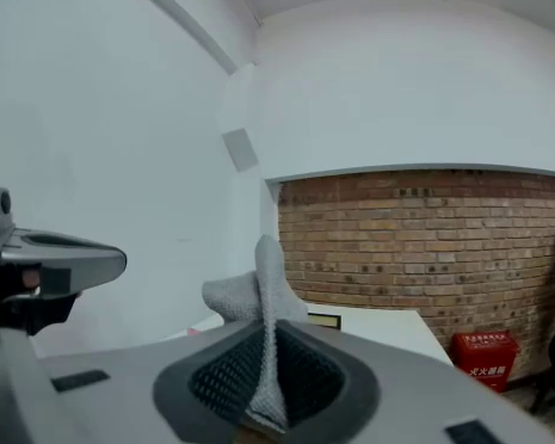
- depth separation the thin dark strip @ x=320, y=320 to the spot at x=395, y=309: 8.1 in.
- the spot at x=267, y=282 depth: 4.5 in.
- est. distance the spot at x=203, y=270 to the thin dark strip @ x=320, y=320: 21.1 in.
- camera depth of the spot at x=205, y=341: 2.8 in.
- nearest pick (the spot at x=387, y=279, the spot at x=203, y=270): The spot at x=203, y=270.
